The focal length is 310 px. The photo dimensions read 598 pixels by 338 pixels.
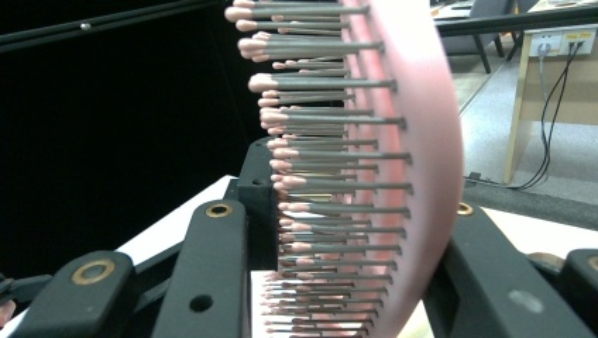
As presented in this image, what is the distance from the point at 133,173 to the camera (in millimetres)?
1101

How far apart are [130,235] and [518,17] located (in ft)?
4.64

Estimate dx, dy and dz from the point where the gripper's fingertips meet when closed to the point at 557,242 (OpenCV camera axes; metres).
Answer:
(0.306, 0.081, 0.256)

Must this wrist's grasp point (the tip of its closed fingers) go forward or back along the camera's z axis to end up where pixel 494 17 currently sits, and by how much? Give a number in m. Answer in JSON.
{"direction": "forward", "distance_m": 0.740}

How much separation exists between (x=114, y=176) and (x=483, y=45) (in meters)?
3.20

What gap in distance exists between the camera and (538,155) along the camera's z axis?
1.61 metres

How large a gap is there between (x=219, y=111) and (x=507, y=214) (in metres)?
1.16

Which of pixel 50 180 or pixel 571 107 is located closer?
pixel 50 180

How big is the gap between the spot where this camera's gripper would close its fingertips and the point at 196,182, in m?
1.27

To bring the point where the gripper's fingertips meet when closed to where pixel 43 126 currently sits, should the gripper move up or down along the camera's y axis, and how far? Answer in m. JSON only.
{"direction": "up", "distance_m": 0.137}

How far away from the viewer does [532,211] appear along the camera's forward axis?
129.2 cm

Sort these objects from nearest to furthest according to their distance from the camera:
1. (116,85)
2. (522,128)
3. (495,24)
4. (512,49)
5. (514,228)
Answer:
(514,228) → (495,24) → (116,85) → (522,128) → (512,49)

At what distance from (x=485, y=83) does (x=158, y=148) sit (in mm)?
2688

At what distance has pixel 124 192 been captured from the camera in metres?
1.09

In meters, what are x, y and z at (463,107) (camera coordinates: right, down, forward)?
(1.261, -0.474, 2.322)

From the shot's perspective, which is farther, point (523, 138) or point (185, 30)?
point (523, 138)

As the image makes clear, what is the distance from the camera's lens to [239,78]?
4.540 feet

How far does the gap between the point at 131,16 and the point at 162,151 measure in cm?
47.0

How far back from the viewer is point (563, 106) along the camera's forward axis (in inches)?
46.18

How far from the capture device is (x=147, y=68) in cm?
108.2

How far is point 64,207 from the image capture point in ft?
3.16

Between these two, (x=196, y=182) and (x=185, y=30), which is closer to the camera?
(x=185, y=30)

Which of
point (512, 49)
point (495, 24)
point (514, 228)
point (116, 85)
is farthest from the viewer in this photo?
point (512, 49)

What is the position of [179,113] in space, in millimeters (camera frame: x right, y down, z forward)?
(-464, -222, 1199)

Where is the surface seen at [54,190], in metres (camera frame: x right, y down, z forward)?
(-0.753, 0.065, 0.937)

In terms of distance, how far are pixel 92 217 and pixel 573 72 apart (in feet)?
5.84

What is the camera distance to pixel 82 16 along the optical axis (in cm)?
91.9
